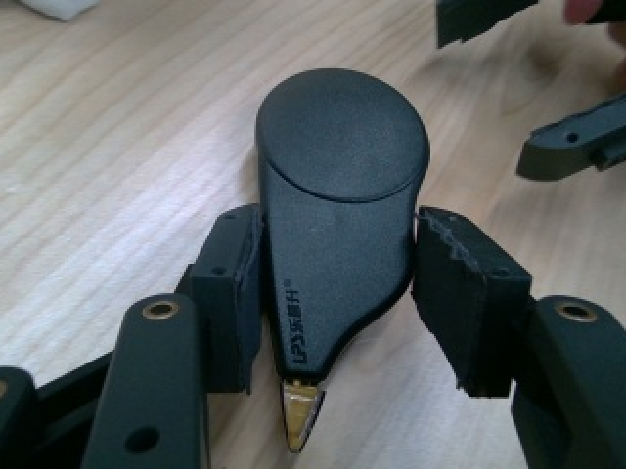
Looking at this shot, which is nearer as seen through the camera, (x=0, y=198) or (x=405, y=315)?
(x=0, y=198)

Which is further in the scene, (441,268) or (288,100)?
(288,100)

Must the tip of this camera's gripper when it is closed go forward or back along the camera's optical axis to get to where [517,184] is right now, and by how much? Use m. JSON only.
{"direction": "forward", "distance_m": 0.047}

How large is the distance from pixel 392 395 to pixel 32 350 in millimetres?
84

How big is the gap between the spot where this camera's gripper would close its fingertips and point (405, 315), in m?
0.027

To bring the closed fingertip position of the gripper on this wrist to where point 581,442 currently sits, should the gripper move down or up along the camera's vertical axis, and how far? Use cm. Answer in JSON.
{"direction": "down", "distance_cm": 1.7}

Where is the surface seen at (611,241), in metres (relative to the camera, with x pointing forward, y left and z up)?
(0.164, -0.113, -0.003)

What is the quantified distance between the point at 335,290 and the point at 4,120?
0.096 metres

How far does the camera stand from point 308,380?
0.084 m

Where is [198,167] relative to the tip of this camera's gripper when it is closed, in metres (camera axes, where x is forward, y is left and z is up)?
(0.006, 0.038, 0.027)

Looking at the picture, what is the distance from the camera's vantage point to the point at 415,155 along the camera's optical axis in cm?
10.6

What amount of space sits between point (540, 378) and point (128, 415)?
0.194 feet

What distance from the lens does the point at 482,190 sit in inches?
6.03

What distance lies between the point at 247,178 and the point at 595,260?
128 millimetres

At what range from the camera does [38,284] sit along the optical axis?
0.093m

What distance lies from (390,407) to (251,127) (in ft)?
0.294

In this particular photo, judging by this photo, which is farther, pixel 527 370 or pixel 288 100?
pixel 288 100

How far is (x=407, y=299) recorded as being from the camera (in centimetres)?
12.3

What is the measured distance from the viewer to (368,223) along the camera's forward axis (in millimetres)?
97

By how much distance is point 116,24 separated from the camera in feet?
0.435

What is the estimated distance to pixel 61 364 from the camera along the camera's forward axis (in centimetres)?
8.8

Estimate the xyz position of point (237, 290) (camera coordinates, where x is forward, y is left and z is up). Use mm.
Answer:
(70, 12, -9)

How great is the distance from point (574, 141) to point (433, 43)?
8.3 cm

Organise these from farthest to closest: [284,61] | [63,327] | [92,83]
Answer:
1. [284,61]
2. [92,83]
3. [63,327]

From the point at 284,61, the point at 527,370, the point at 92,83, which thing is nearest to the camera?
the point at 527,370

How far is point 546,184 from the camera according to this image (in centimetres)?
16.6

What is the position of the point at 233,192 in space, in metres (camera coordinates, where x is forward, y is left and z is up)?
(0.120, 0.023, 0.012)
